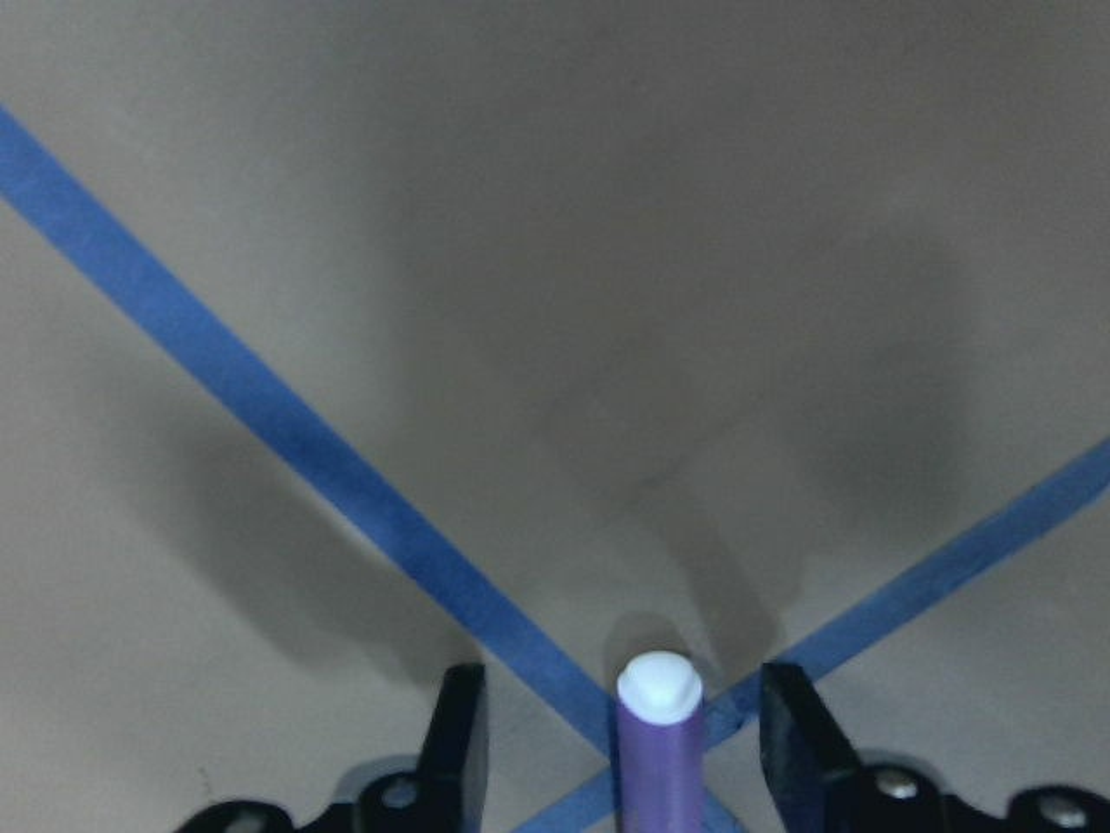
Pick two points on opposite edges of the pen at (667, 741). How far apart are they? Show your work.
True span ≈ 1.6 cm
Edges: (616, 741), (703, 741)
Apparent span = 703 - 616 = 87 px
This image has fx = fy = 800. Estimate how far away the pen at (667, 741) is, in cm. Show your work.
Depth = focal length · true span / apparent span = 800 · 1.6 / 87 = 14.7 cm
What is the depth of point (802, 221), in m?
0.123
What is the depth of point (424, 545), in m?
0.140
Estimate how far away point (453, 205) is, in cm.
11.9
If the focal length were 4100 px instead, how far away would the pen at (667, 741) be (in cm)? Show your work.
Depth = focal length · true span / apparent span = 4100 · 1.6 / 87 = 75.4 cm
